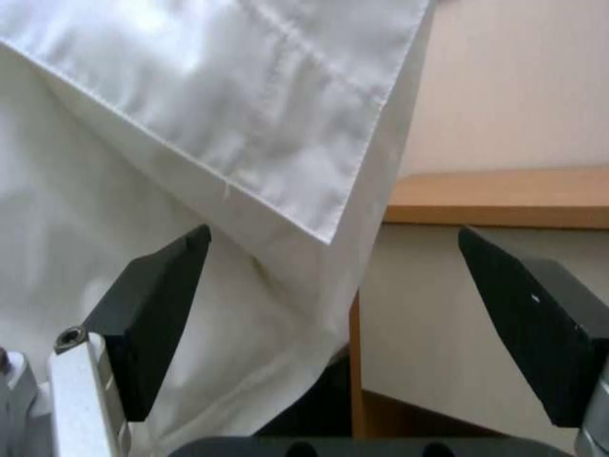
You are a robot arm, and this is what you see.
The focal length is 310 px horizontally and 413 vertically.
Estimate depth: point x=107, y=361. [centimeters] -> Roughly 7.1 centimeters from the viewpoint.
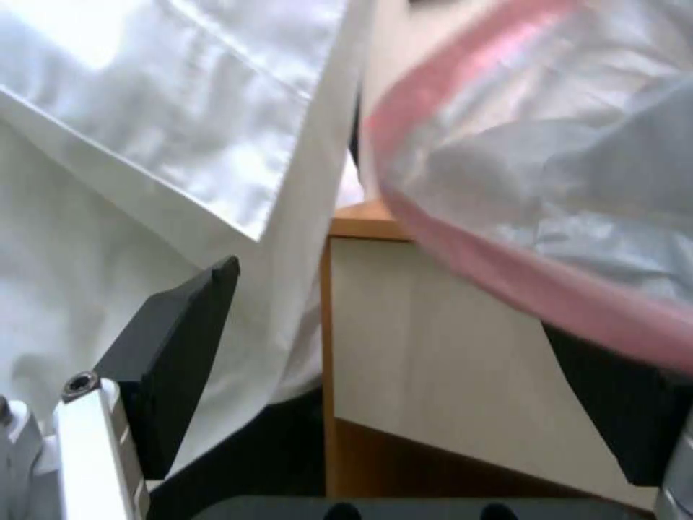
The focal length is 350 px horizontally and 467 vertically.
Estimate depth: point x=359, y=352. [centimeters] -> Roughly 34.3 centimeters from the viewpoint.
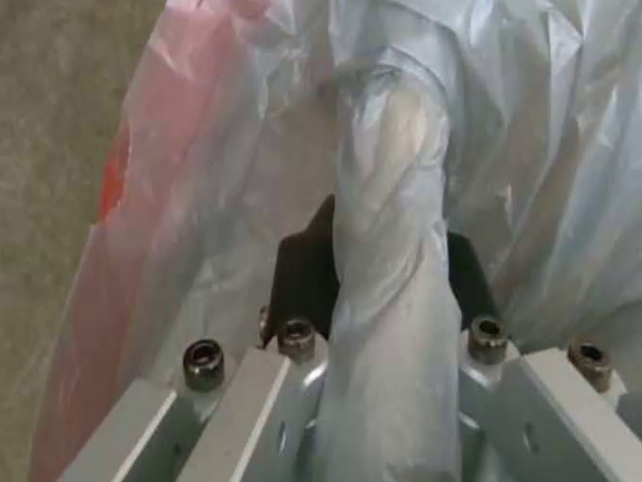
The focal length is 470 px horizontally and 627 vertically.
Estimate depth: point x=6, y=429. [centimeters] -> Roughly 31.3 centimeters from the viewpoint.
